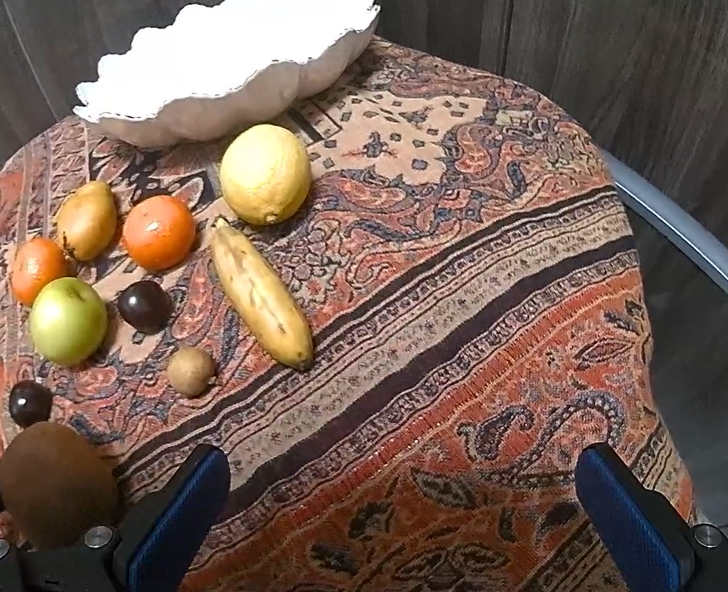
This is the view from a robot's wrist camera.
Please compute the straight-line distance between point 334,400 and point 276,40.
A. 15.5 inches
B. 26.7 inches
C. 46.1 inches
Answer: A. 15.5 inches
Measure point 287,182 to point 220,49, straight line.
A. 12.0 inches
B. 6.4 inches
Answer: A. 12.0 inches
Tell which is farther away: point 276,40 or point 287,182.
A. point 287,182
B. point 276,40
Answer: B. point 276,40
